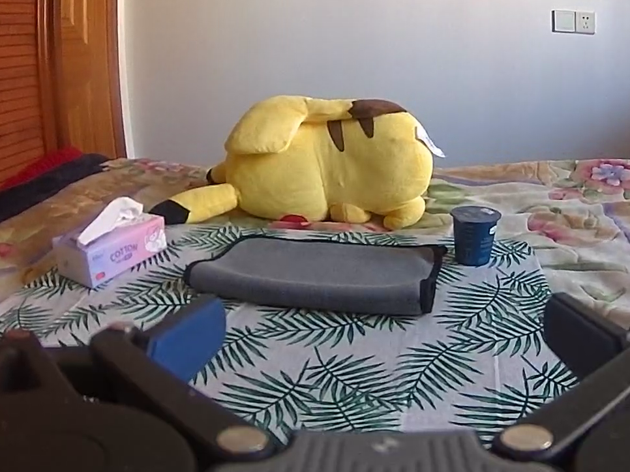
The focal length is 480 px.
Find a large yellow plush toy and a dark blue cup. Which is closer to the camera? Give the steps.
Large yellow plush toy: at (314, 158), depth ≈ 81.4 cm
Dark blue cup: at (473, 223), depth ≈ 59.4 cm
Compare the depths: 59.4 < 81.4
Closer to the camera: dark blue cup
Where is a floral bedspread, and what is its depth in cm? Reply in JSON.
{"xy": [604, 229], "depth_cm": 75.5}
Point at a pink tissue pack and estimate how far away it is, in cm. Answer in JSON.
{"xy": [92, 264], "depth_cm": 50.8}
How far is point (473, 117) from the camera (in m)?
1.750
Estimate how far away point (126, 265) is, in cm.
56.5
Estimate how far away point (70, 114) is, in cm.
155.3
